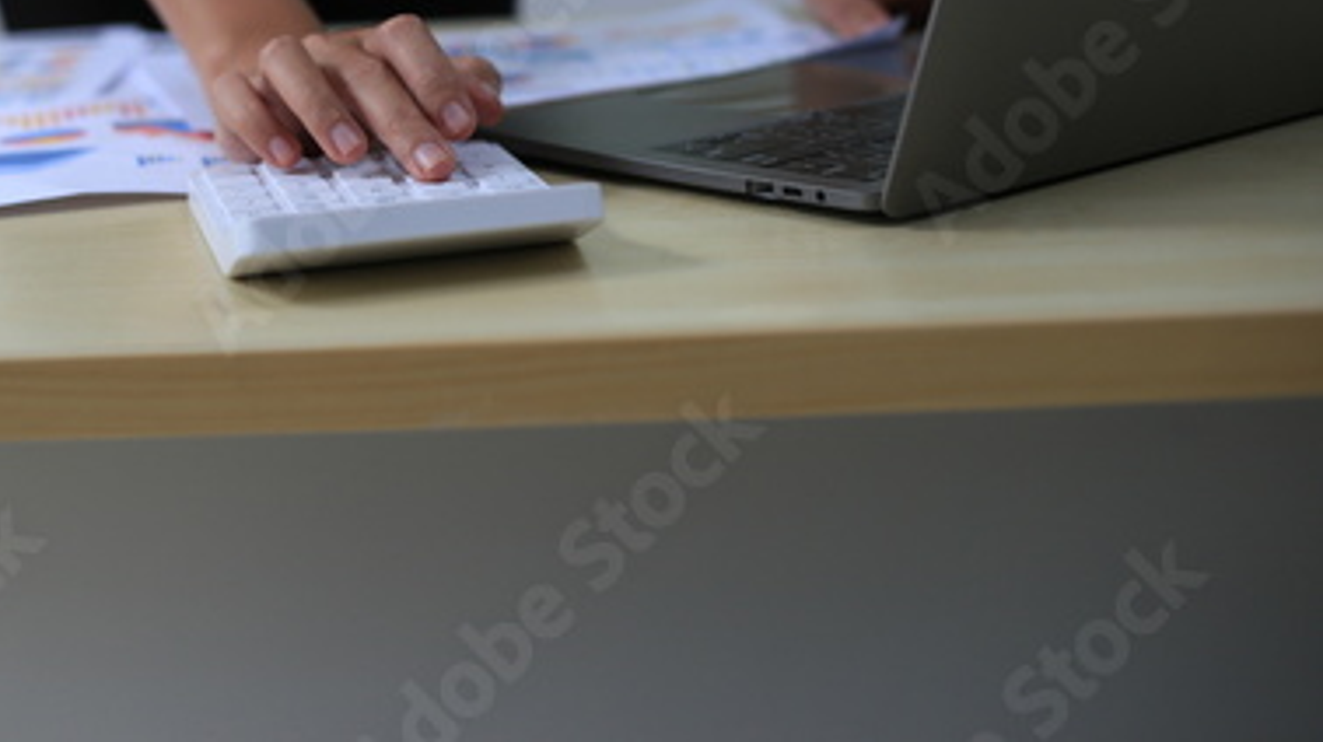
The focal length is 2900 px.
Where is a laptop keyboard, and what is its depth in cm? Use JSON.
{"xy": [810, 141], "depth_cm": 90.1}
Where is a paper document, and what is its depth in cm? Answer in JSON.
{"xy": [642, 47], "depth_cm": 116.8}
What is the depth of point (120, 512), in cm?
92.1
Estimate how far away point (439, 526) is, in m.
0.920
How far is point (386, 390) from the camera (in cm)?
74.2
